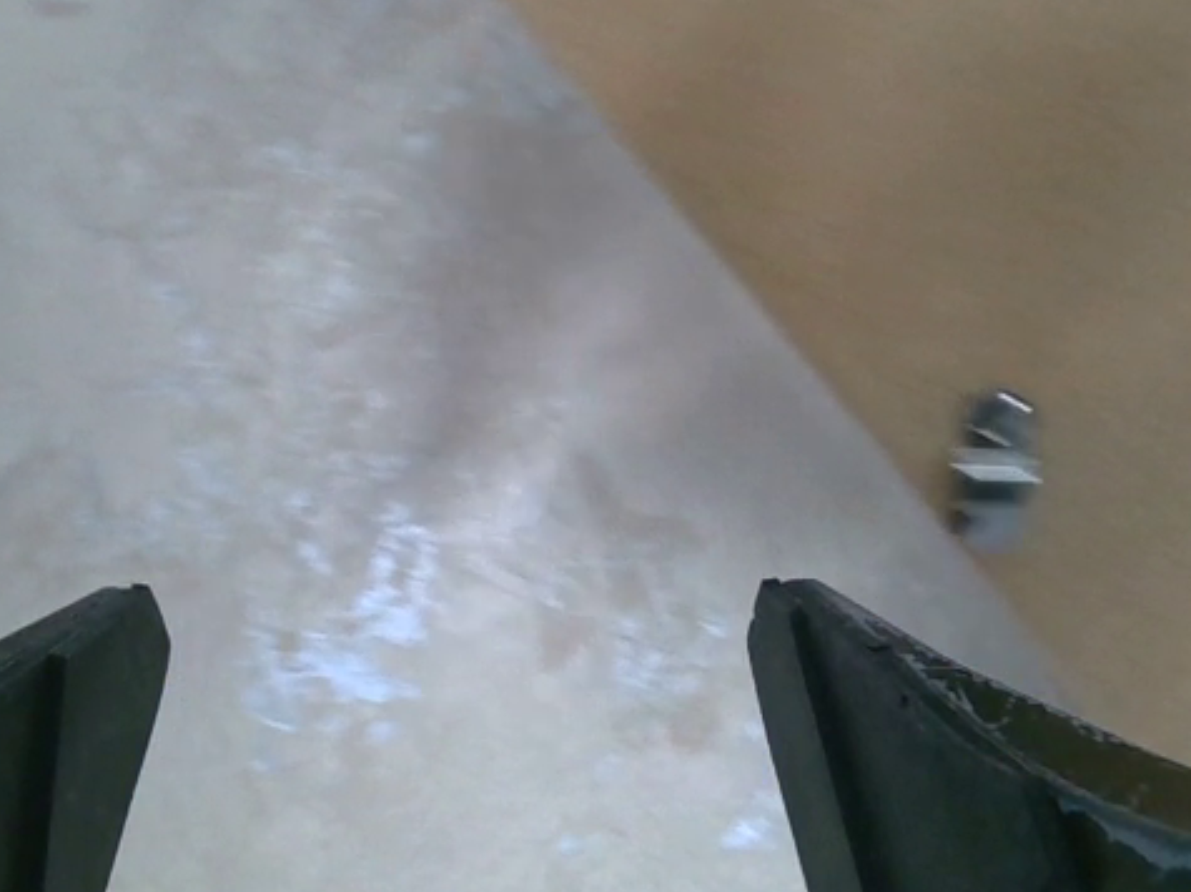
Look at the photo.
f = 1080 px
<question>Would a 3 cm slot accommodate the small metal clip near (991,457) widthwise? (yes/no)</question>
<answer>Yes.</answer>
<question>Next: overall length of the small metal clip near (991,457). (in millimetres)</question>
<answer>Around 35 mm, longest side.</answer>
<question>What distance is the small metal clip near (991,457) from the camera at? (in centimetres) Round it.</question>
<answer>It's about 23 cm away.</answer>
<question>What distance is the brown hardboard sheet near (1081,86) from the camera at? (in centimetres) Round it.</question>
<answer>Estimated at 21 cm.</answer>
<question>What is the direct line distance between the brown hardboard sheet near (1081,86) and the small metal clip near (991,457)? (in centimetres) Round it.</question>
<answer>My estimate is 8 cm.</answer>
